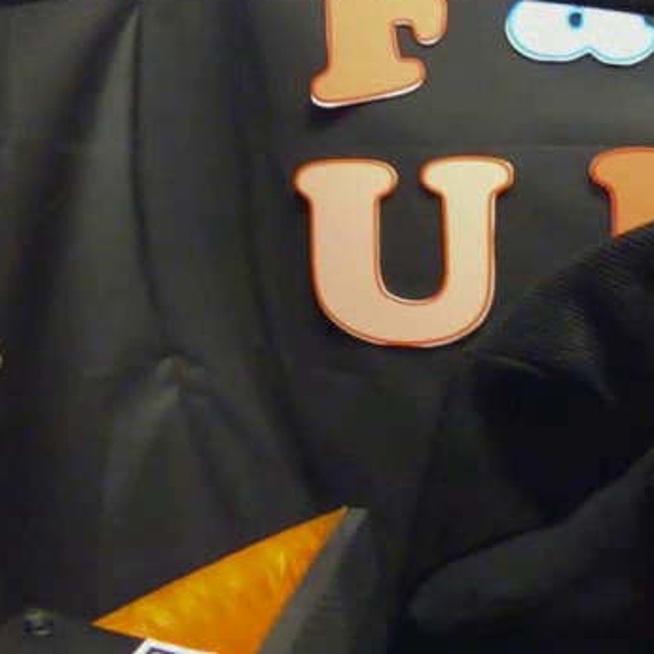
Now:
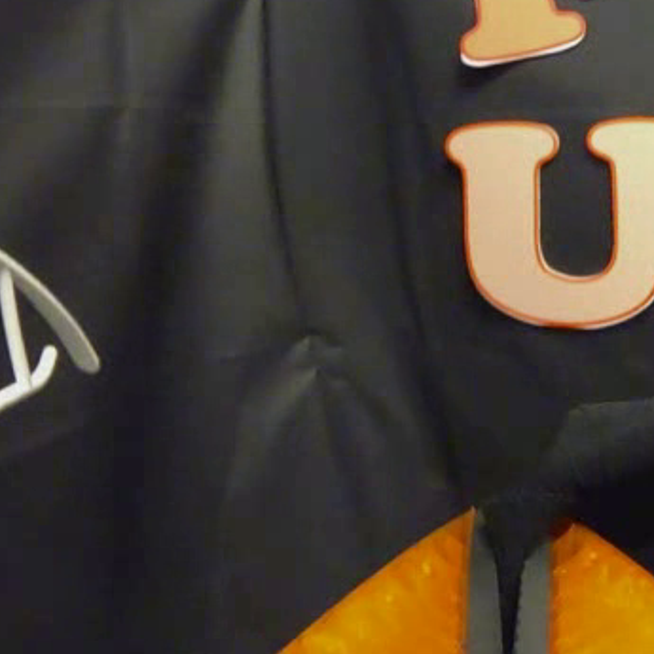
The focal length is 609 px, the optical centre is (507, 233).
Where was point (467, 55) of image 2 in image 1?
[317, 97]
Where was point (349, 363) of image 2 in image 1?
[209, 381]
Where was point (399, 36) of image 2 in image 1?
[257, 77]
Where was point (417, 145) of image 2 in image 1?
[270, 179]
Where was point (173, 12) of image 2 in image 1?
[56, 48]
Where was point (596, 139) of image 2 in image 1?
[429, 175]
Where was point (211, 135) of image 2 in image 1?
[84, 166]
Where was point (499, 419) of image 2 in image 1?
[347, 432]
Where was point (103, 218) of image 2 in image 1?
out of view
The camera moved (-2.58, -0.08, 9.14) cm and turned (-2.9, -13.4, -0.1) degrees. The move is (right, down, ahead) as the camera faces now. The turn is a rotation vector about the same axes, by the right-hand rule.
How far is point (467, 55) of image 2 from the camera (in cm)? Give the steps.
Same point in image 1: (317, 97)
Lens distortion: too large to triangulate
Depth: about 81.5 cm
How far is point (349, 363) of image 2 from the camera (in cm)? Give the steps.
Same point in image 1: (209, 381)
Lens distortion: too large to triangulate
Depth: about 89.1 cm
